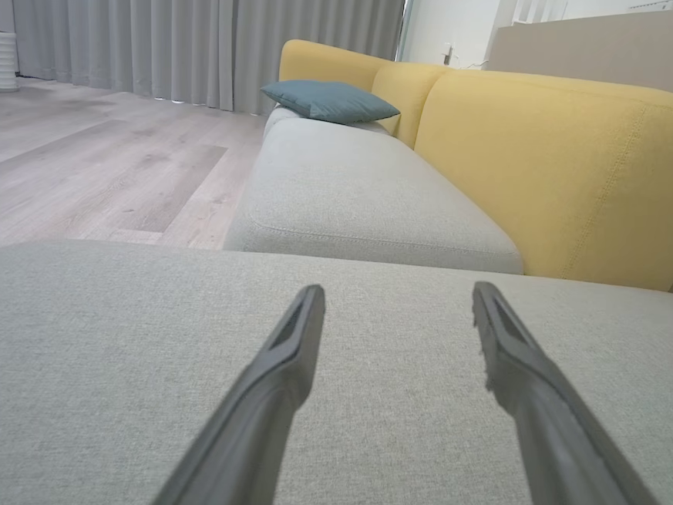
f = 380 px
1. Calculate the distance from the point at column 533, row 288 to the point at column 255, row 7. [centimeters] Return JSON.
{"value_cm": 365.2}
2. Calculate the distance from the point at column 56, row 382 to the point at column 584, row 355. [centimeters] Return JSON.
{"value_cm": 43.1}
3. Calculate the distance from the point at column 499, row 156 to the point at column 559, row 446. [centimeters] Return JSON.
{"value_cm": 99.2}
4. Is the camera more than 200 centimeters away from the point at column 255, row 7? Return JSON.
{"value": true}
